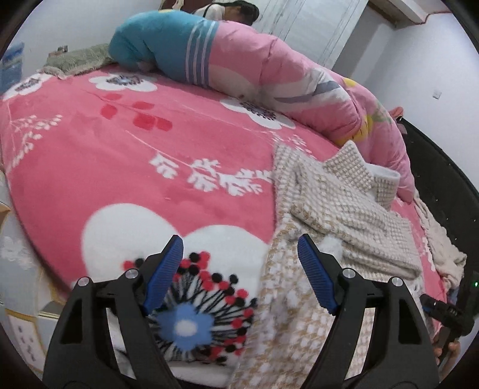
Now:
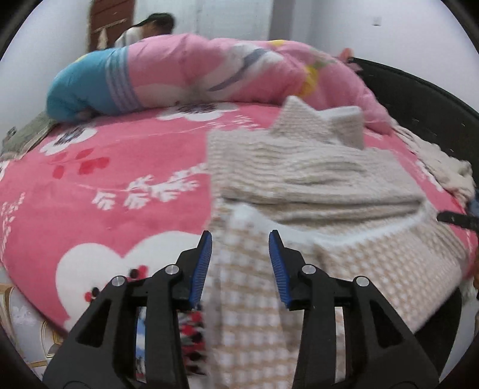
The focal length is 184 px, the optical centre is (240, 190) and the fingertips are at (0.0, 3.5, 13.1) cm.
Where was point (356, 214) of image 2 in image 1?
[373, 264]
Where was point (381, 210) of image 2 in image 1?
[389, 268]
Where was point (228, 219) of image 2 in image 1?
[293, 235]
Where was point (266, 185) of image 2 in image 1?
[324, 216]
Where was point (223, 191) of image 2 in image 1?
[294, 210]
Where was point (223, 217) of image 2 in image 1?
[290, 232]
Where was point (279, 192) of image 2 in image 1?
[333, 226]
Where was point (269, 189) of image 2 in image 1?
[325, 221]
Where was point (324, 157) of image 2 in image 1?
[364, 209]
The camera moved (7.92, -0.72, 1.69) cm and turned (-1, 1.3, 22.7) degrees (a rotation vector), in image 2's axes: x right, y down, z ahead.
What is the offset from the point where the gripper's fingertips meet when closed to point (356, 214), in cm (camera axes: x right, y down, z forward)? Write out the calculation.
Match in image 1: (373, 264)
Lens distortion: too large to triangulate
Depth ≈ 19.7 cm
Right of the camera ≈ 14.5 cm
Down from the camera ≈ 3.1 cm
From the fingertips = (right, down, depth) - fingertips = (14.5, 3.1, 19.7) - (0.0, 3.5, 13.1) = (14.5, -0.4, 6.6) cm
Would closing now pinch that exact spot? no
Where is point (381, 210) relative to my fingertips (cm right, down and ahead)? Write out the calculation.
Match in image 1: (389, 268)
Lens distortion: too large to triangulate
Depth ≈ 20.2 cm
Right of the camera ≈ 19.9 cm
Down from the camera ≈ 2.9 cm
From the fingertips = (right, down, depth) - fingertips = (19.9, 2.9, 20.2) - (0.0, 3.5, 13.1) = (19.9, -0.6, 7.1) cm
Would closing now pinch that exact spot? no
